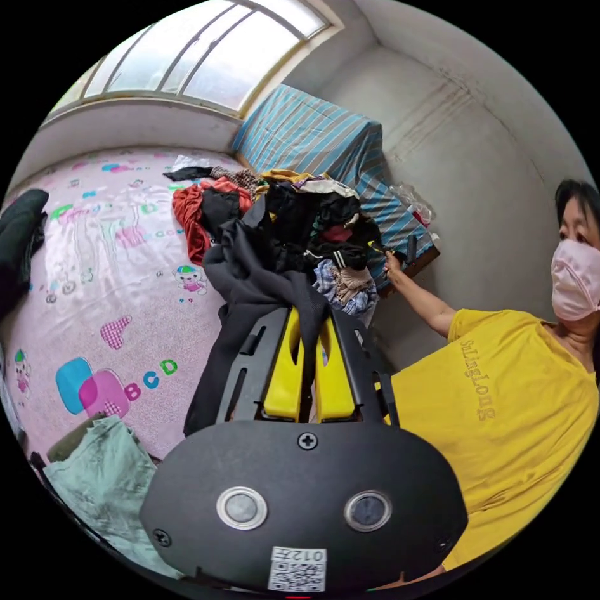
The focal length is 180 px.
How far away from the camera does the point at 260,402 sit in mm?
62

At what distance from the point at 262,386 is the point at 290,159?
5.743 feet

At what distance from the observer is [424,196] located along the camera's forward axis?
4.725ft

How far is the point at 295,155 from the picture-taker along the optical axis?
125.0cm

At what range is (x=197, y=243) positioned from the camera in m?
0.64

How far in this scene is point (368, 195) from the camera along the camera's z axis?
48.28 inches

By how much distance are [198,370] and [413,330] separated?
247.3 cm

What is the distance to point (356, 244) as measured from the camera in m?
1.12

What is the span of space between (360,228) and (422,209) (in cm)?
60.9

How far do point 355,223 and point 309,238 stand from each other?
29.4cm

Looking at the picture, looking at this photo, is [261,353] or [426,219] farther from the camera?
[426,219]

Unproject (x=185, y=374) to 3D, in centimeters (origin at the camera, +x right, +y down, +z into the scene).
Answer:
(-30.2, 19.3, 38.8)

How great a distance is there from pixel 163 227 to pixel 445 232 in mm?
2335

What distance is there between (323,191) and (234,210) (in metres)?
0.55

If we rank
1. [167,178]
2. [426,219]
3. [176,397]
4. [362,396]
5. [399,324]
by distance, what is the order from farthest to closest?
[399,324] > [426,219] > [167,178] > [176,397] > [362,396]

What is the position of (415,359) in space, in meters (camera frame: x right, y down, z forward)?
(1.668, 0.841, 2.160)

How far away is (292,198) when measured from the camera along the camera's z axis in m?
0.96

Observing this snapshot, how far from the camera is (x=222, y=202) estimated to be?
0.82 m

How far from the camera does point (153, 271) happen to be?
492 millimetres

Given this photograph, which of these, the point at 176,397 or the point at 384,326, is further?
the point at 384,326

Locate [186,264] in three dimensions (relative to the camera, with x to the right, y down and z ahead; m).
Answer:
(-0.430, -0.136, 0.594)

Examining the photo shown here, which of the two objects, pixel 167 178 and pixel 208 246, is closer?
pixel 208 246

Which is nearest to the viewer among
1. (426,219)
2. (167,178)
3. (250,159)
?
(167,178)
